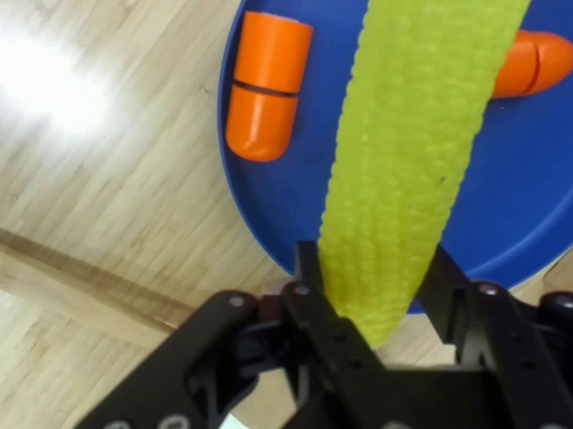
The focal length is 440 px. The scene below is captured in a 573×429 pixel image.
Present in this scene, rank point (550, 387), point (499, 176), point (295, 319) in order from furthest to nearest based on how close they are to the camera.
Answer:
point (499, 176), point (295, 319), point (550, 387)

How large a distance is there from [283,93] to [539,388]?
0.543ft

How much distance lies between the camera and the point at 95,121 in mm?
228

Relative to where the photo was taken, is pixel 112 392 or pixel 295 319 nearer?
pixel 112 392

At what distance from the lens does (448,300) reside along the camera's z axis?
13.6 centimetres

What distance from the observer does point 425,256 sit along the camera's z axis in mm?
145

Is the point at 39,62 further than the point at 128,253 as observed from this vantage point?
No

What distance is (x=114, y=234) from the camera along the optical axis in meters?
0.251

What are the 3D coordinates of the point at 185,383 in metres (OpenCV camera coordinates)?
(-0.020, 0.034, 0.088)

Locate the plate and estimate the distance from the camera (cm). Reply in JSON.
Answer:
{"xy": [554, 172], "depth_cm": 28.4}

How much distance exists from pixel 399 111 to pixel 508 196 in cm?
20.5

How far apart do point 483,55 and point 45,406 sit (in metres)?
0.319

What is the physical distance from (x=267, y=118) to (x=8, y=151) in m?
0.136

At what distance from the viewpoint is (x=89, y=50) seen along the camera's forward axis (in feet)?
0.706

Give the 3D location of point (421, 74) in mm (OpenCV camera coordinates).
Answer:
(36, -37, 116)

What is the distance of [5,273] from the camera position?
235 mm

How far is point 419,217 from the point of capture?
136mm

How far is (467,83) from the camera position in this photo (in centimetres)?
11.8

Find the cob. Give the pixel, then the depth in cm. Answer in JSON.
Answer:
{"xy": [417, 130], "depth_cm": 12.3}
